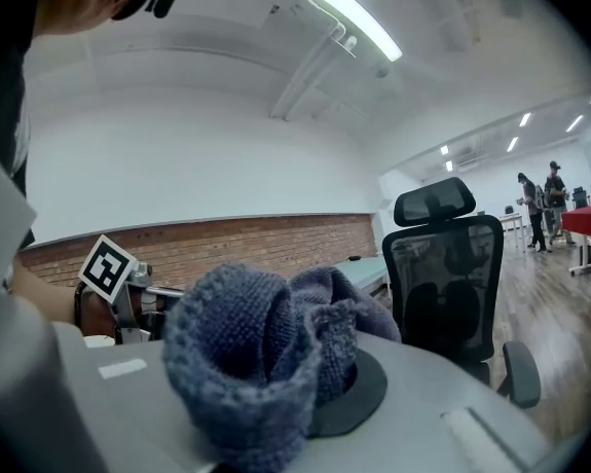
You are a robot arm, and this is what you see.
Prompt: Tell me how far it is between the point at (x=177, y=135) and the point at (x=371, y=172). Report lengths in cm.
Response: Taking depth into account, the point at (x=177, y=135) and the point at (x=371, y=172) are 293.2 cm apart.

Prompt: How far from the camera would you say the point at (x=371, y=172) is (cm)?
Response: Relative to the camera, the point at (x=371, y=172) sits at a depth of 262.3 cm.

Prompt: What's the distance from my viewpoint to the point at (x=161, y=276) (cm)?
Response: From where the picture was taken, the point at (x=161, y=276) is about 98.6 cm away.

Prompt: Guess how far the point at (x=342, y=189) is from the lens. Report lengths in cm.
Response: From where the picture was taken, the point at (x=342, y=189) is about 220.2 cm away.

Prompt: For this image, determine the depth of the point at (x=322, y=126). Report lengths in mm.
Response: Relative to the camera, the point at (x=322, y=126) sits at a depth of 2276 mm.

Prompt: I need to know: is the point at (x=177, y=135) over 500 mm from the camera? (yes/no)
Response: Yes.

